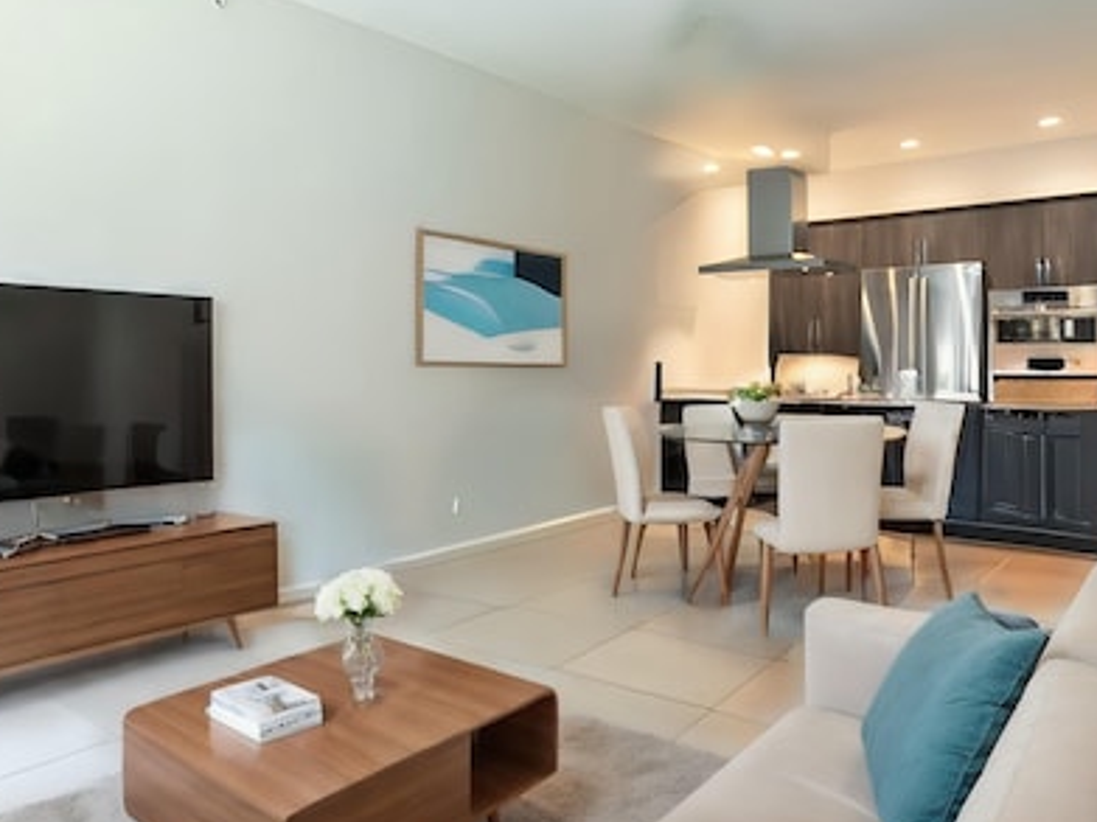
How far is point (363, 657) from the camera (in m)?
2.174
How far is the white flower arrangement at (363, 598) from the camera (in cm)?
214.1
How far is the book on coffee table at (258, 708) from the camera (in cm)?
201.3
